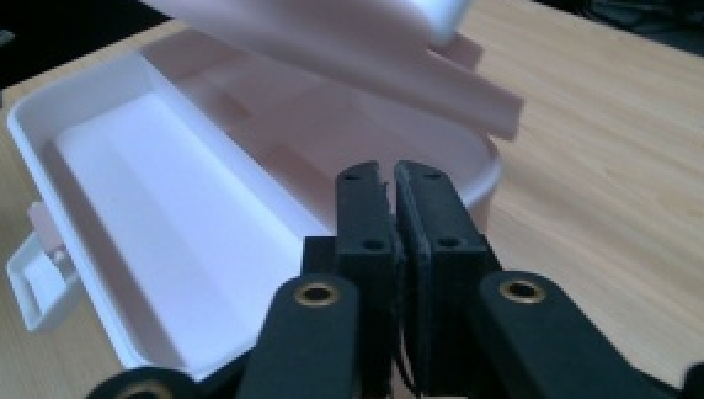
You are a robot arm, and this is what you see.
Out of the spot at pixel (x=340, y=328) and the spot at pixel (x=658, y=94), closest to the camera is the spot at pixel (x=340, y=328).
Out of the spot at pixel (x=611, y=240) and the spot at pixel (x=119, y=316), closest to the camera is the spot at pixel (x=119, y=316).
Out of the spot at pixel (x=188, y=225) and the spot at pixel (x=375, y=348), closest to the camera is the spot at pixel (x=375, y=348).
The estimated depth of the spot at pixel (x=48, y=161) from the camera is 27.7 cm.
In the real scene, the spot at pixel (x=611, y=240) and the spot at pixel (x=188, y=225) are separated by 25.7 cm, point to point.
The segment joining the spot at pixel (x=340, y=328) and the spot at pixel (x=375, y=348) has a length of 1.8 cm.
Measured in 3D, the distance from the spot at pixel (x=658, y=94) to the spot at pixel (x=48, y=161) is 44.6 cm.
